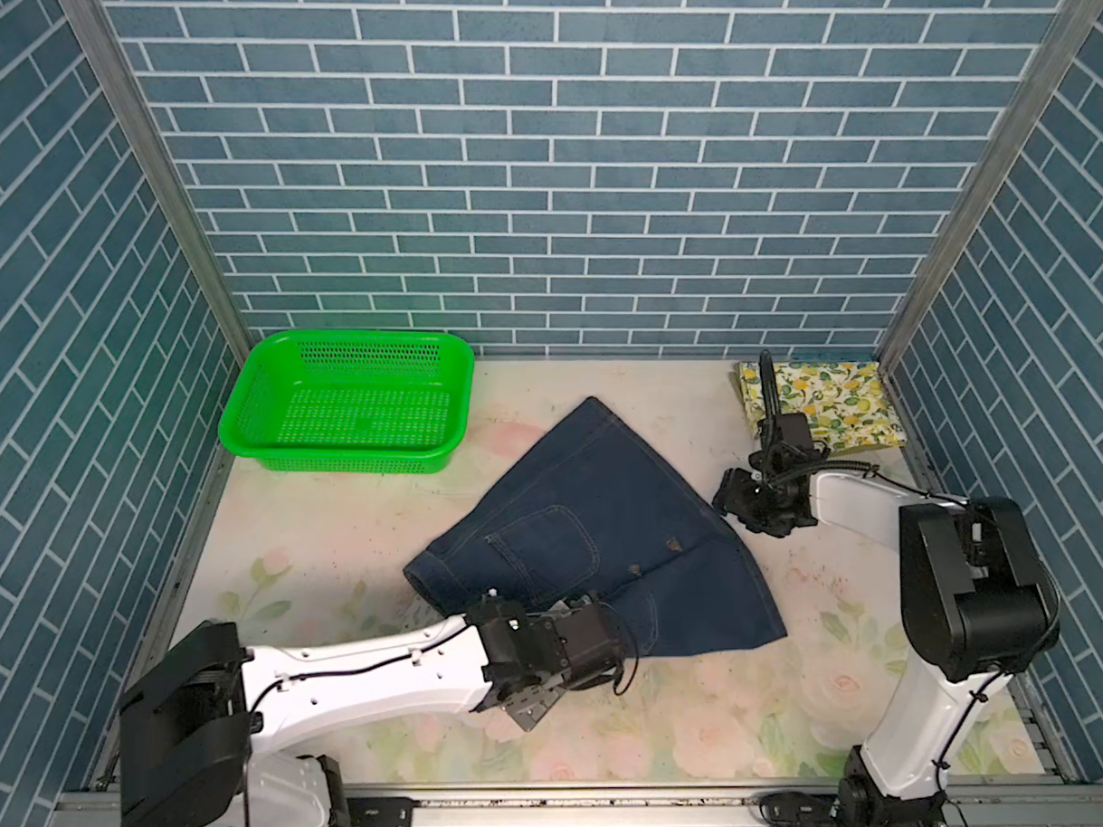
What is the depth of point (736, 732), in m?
0.828
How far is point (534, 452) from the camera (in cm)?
109.5
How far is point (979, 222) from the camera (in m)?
1.023
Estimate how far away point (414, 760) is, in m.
0.806
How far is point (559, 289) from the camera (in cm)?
115.8
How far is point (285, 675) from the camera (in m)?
0.448
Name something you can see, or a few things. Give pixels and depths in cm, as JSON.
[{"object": "green plastic basket", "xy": [299, 402], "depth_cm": 118.1}]
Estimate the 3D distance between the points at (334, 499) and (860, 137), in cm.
95.8
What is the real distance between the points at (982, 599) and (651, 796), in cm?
46.3
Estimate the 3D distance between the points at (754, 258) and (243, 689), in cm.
97.9
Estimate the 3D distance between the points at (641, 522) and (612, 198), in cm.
49.7
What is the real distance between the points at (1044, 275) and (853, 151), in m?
0.305
